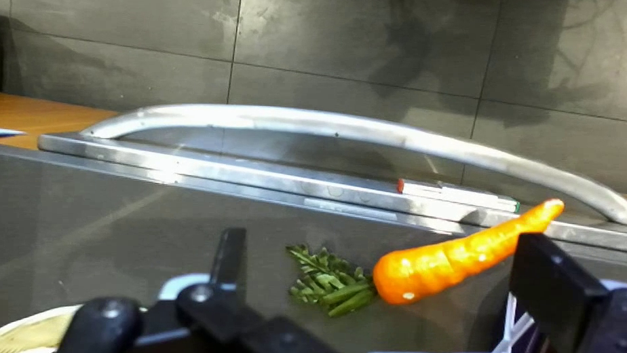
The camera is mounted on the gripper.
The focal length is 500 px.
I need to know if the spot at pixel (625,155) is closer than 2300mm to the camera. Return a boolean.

True

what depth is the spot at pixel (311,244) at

406mm.

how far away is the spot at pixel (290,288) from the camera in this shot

413mm.

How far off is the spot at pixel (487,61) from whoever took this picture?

1229mm.

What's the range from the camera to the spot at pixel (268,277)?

415mm.

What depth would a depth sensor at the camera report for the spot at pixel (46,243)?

430mm.

